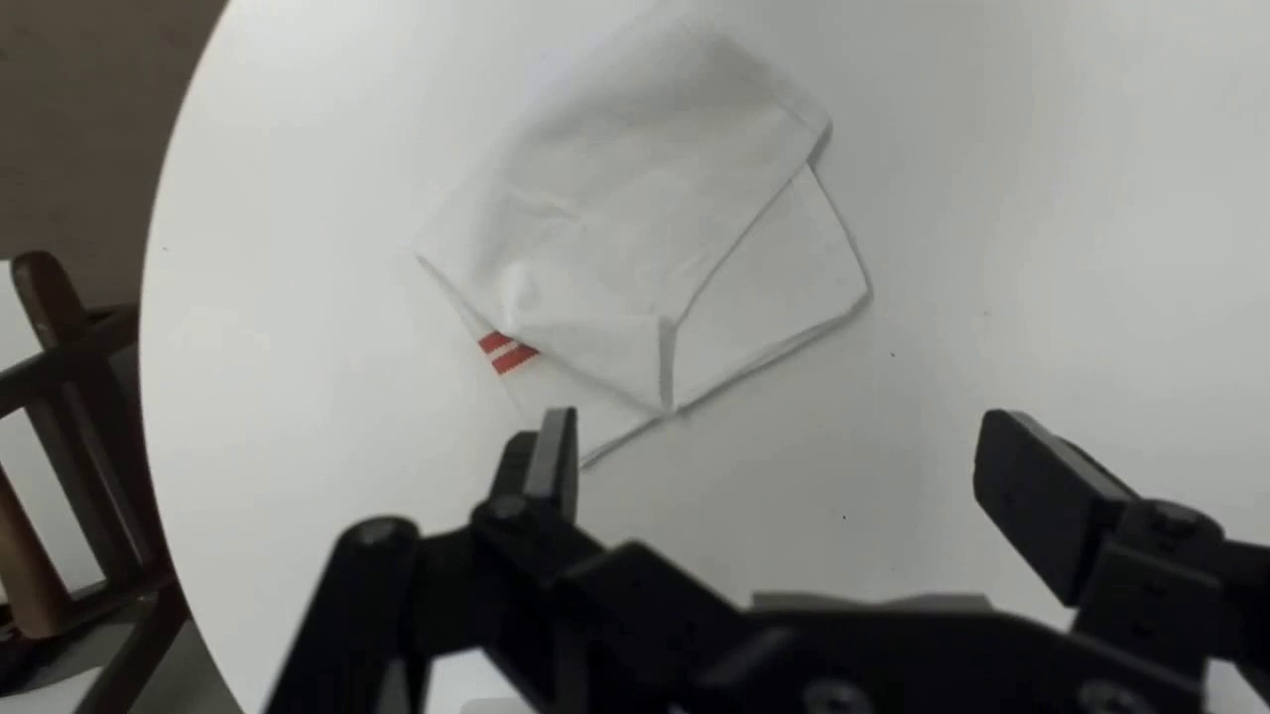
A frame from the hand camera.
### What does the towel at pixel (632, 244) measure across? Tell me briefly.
About 0.238 meters across.

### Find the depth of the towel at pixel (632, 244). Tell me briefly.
It's about 0.412 meters away.

